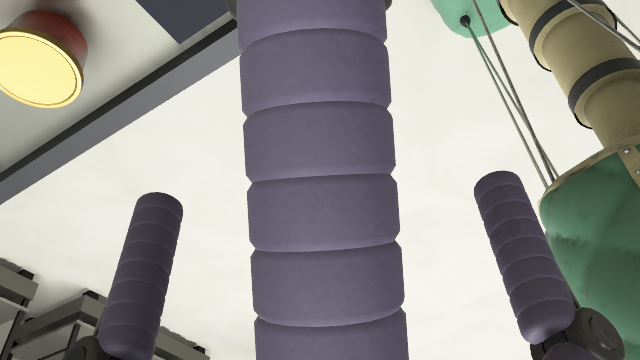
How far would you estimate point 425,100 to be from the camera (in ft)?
6.057

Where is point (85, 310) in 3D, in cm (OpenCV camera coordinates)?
(-120.0, 66.8, 261.1)

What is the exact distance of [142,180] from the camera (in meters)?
2.107

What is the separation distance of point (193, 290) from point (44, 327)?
80.3 centimetres

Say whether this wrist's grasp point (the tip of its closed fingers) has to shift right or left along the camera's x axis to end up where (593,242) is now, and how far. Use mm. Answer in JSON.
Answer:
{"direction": "right", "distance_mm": 300}

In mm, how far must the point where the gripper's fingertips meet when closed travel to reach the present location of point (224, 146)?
1890

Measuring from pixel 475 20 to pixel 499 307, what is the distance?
81.84 inches

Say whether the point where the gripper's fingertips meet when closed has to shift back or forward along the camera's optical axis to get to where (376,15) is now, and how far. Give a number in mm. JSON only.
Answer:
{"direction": "back", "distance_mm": 88}

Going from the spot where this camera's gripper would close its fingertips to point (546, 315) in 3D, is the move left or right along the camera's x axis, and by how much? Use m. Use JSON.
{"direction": "right", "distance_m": 0.051}

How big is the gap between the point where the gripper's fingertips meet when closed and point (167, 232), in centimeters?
5.3

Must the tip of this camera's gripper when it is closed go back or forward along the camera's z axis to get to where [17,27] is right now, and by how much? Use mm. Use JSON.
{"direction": "forward", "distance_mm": 411}

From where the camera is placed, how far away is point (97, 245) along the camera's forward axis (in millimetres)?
2424

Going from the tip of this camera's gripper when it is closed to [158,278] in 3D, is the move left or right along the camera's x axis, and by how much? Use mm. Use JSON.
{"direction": "left", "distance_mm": 42}

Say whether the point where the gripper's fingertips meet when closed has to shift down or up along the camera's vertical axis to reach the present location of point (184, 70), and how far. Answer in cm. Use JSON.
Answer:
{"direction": "up", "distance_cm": 11.7}

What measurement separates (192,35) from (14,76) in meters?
0.206

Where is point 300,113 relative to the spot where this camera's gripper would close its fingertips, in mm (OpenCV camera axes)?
(-2, 11, -91)

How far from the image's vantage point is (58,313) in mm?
2692

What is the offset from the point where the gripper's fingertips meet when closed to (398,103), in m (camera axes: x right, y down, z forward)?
(0.284, -0.262, 1.721)

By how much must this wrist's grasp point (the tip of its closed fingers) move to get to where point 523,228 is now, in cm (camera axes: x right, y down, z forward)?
(5.2, 2.8, 0.0)

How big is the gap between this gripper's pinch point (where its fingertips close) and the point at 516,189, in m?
0.058
